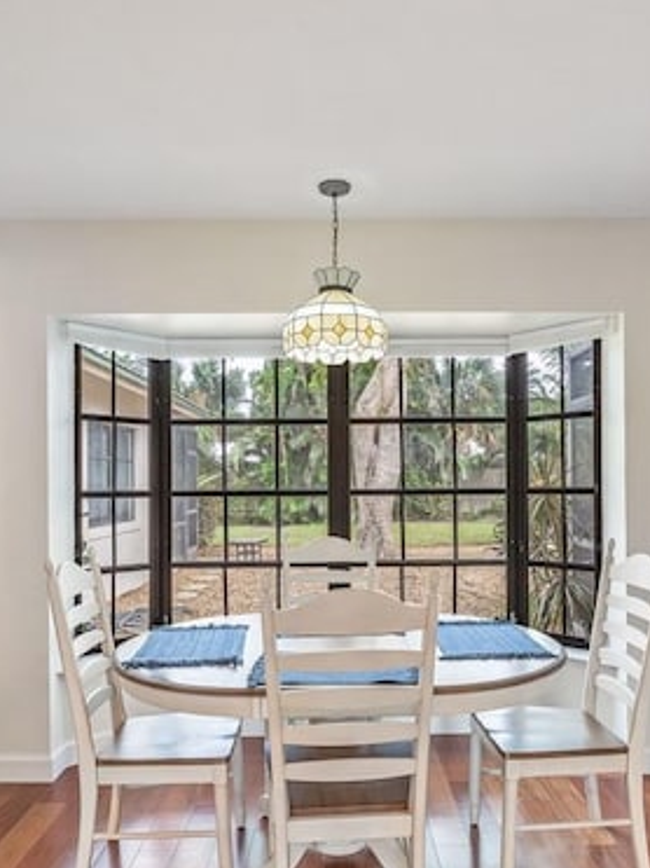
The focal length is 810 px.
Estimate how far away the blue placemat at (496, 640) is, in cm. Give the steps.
Edge pixels: (436, 645), (550, 646)
True size ~ 37.5 cm
Size in the image = sqrt((550 - 436)**2 + (646 - 645)**2) = 114 px
Distance = focal length * true size / size in the image = 810 * 37.5 / 114 = 266.4 cm
